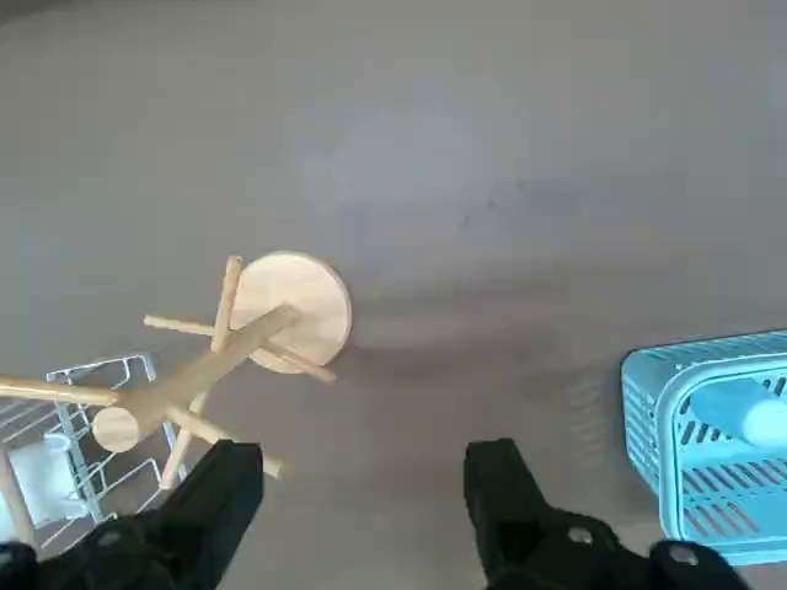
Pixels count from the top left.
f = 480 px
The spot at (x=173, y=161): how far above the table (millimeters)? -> 0 mm
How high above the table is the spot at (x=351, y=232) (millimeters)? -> 0 mm
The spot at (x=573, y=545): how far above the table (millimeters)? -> 489 mm
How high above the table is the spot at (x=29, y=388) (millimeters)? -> 343 mm
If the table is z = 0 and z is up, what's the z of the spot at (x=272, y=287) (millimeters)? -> 16 mm
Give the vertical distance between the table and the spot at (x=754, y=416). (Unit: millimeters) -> 88 mm
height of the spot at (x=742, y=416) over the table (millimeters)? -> 81 mm
